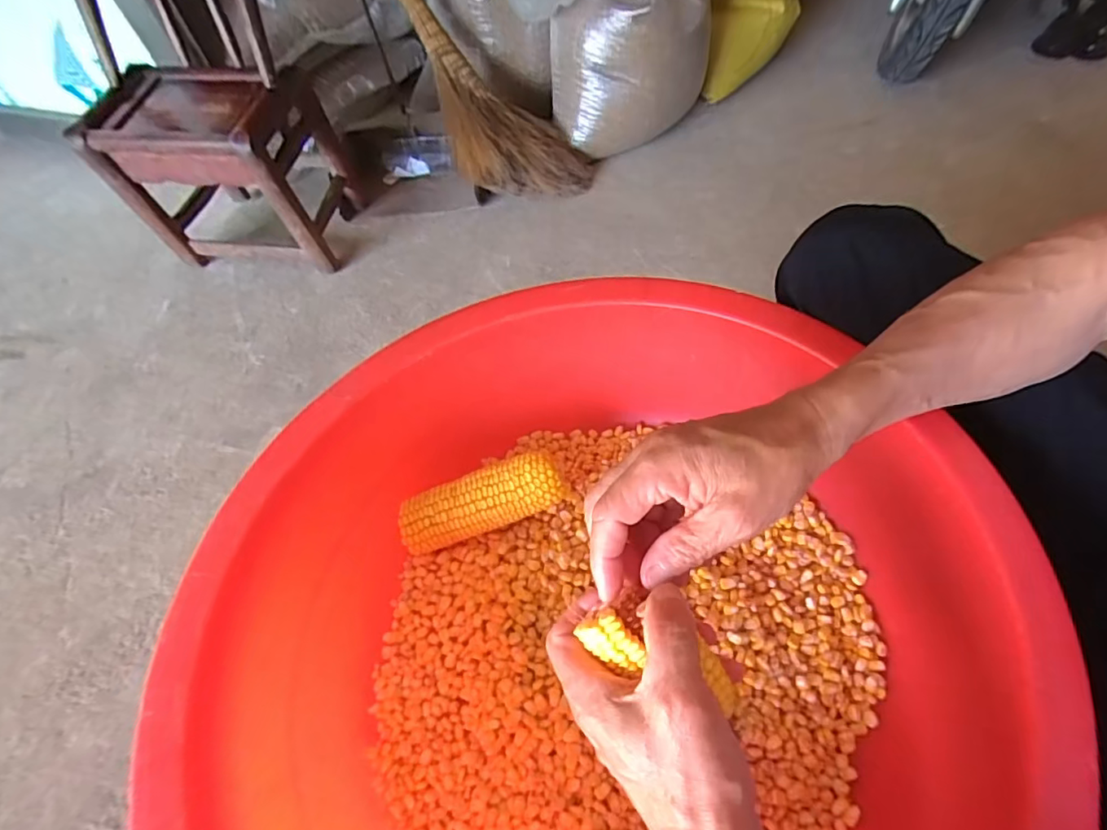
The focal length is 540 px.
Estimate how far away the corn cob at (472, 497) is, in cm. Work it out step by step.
Edge pixels: (401, 537), (558, 471)
Real span ≈ 14.3 cm
Apparent span = √((558 - 401)² + (537 - 471)²) = 170 px
Depth = focal length × real span / apparent span = 540 × 14.3 / 170 = 45.4 cm
